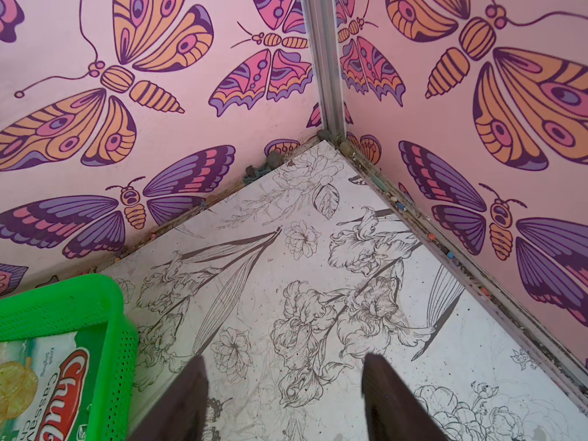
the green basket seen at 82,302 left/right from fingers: Left by 281 mm.
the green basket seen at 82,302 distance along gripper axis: 239 mm.
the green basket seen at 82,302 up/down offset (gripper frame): Down by 202 mm.
